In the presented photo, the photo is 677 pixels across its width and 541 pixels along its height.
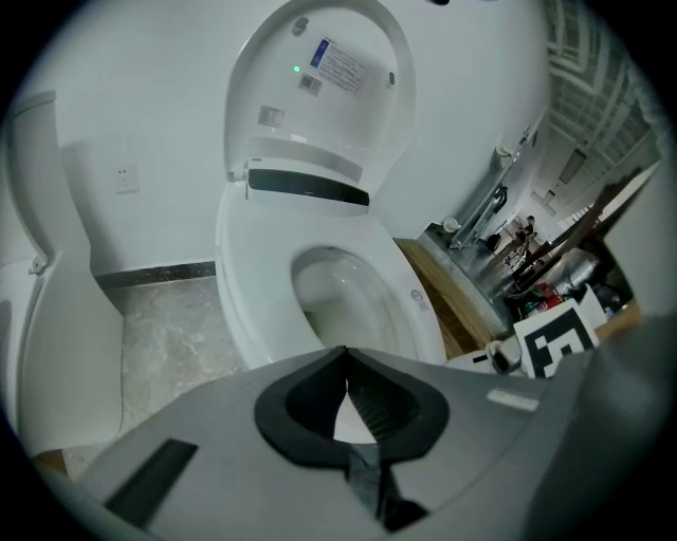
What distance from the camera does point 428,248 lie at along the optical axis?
1212 mm

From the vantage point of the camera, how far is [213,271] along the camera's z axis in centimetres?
58.3

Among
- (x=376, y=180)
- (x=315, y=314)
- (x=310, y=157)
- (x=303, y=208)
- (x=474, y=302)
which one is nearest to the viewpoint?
(x=303, y=208)

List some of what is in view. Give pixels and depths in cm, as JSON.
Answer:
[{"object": "seat", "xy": [249, 286], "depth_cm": 17.9}]

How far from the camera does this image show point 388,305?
0.358 meters

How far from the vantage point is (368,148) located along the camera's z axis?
0.386 m

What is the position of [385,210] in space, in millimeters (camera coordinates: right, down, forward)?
(252, -325, 840)

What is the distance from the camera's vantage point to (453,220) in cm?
117.3

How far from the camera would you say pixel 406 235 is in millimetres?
1148

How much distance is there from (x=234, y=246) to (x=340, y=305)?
35.3 cm

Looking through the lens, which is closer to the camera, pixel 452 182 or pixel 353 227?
pixel 353 227

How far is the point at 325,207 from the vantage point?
0.333m

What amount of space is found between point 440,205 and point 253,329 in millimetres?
1341

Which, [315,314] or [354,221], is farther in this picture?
[315,314]

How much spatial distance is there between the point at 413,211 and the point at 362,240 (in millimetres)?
776

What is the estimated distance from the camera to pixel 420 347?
259 millimetres

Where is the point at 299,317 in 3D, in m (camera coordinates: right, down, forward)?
(-0.050, 0.061, 0.192)

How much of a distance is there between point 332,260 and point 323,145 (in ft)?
1.027
